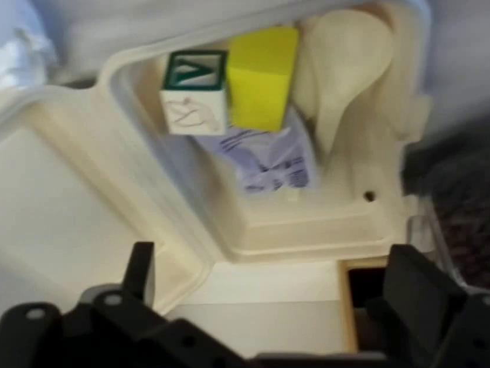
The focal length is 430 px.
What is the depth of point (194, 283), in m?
0.390
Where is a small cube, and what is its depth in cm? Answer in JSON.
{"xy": [193, 88], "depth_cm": 20.3}
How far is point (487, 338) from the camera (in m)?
0.092
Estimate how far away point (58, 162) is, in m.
0.278
